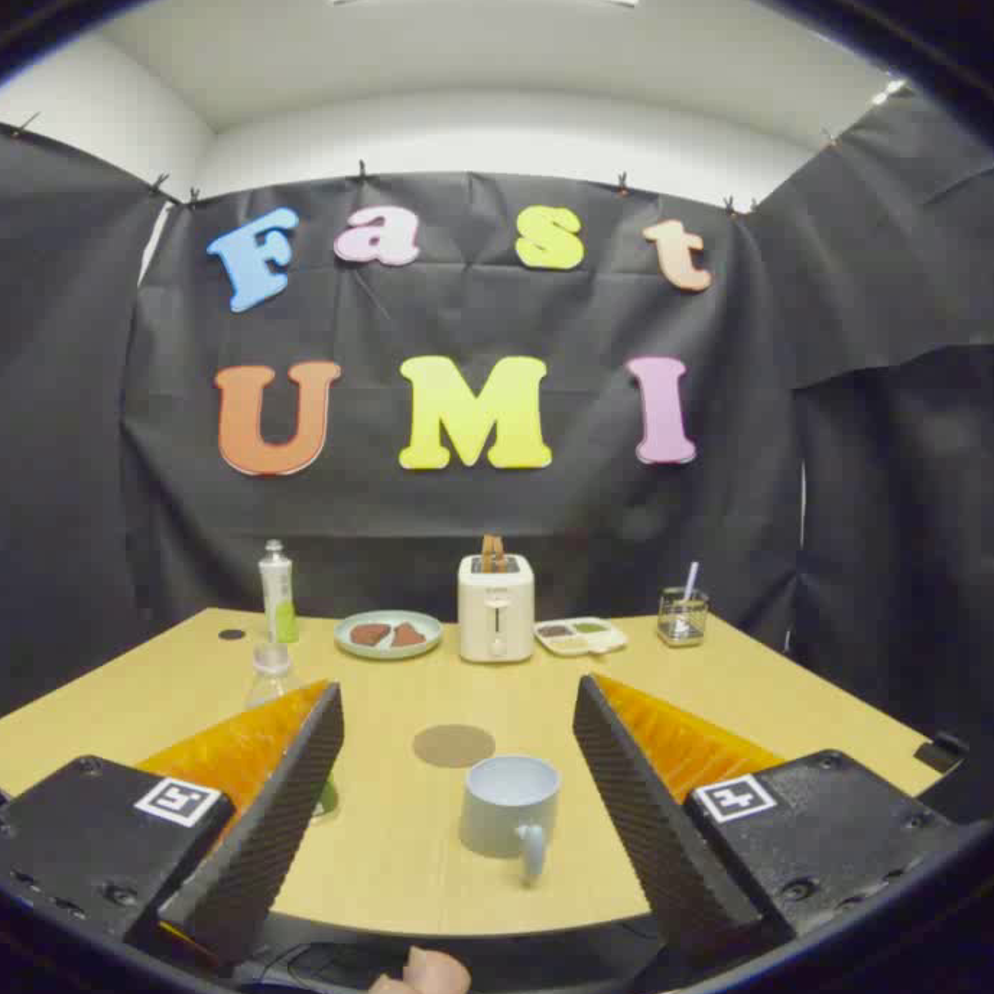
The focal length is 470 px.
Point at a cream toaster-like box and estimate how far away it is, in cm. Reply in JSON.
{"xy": [490, 591], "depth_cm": 71.5}
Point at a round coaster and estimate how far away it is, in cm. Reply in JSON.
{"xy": [452, 743], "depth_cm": 45.5}
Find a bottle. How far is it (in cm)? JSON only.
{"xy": [279, 569], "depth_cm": 77.9}
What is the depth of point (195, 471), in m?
0.984
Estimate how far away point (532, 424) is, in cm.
104.9
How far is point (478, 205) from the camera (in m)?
1.048
